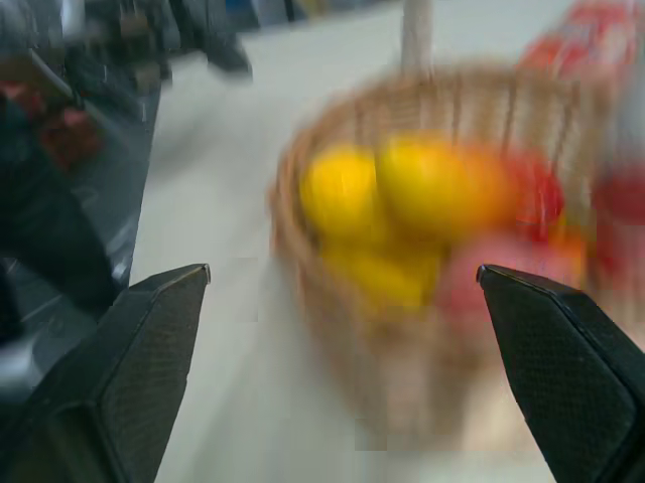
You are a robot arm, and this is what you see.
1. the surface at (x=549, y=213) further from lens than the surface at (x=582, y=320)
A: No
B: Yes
B
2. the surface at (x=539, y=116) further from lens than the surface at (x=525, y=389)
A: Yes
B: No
A
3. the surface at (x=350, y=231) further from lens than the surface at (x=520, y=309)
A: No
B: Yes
B
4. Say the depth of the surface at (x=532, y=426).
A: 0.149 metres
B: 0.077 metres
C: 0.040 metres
B
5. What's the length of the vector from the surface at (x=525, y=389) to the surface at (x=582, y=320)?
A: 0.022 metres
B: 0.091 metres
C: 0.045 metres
A
